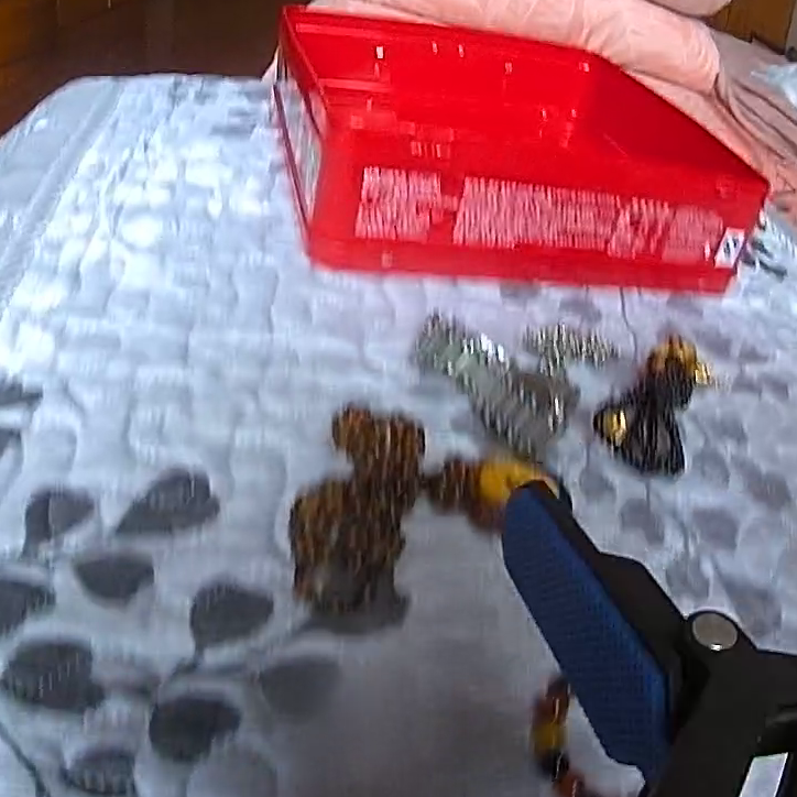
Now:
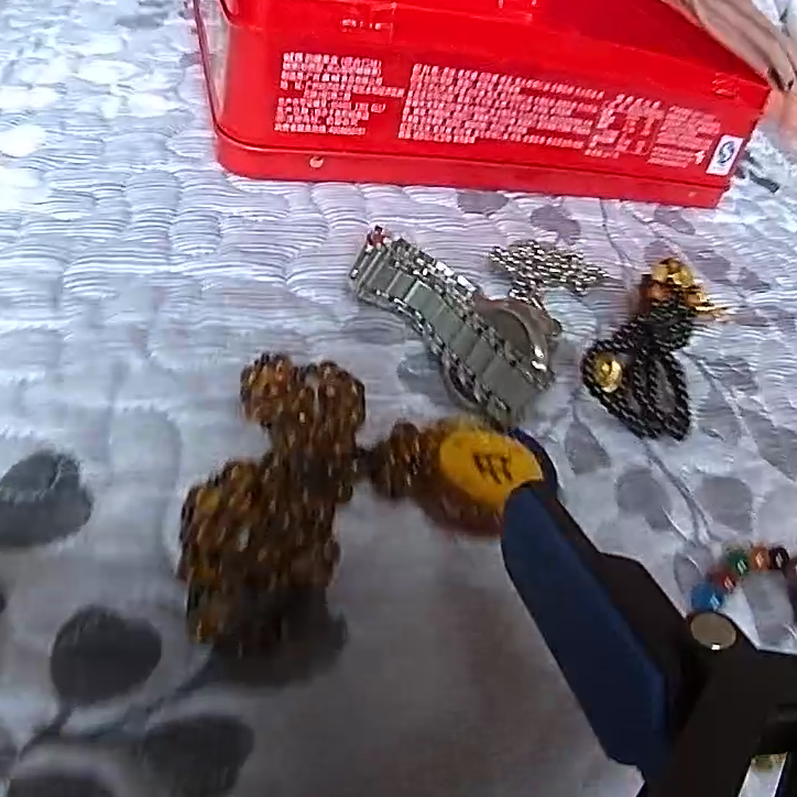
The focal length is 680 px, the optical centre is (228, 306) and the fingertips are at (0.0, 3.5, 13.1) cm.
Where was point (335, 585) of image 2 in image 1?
[401, 567]
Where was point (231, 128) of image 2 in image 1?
[319, 230]
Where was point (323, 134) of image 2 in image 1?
[393, 238]
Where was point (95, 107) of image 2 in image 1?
[201, 206]
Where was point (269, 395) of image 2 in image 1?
[353, 434]
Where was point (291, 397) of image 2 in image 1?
[369, 437]
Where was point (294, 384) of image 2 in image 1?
[371, 427]
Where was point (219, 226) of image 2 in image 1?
[310, 307]
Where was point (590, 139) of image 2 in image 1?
[610, 239]
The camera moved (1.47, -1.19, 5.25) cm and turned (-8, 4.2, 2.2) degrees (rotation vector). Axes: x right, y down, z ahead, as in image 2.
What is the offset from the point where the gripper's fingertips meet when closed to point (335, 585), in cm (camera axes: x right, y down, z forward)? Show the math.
In image 1: (401, 567)
Lens distortion: large, but it has little effect on this depth
Corrected for the turn = (401, 567) rotated by (8, -4.2, -2.2) degrees = (350, 454)
Parallax in y = 454 − 585 = -131 px
Pixels from centre = 454 − 306 = 148 px
Depth = (focal length × move down − pixels from centre × move ahead) / parallax = (680 × (-1.19) − 148 × 5.25) / (-131) = (-809.2 − 777) / (-131) = -1586.2 / (-131) = 12.1 cm
Right of the camera ≈ 2.0 cm
Down from the camera ≈ 5.3 cm
Offset = (right, down, depth) − fingertips = (2.0, 5.3, 12.1) − (0.0, 3.5, 13.1) = (2.0, 1.8, -1.0) cm
Between the fingers? maybe
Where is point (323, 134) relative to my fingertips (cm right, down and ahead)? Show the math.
In image 1: (393, 238)
Lens distortion: too large to triangulate
Estimated depth ≈ 22.1 cm
Right of the camera ≈ 3.2 cm
Down from the camera ≈ -5.8 cm
Offset = (right, down, depth) − fingertips = (3.2, -5.8, 22.1) − (0.0, 3.5, 13.1) = (3.2, -9.3, 9.0) cm
Between the fingers? no
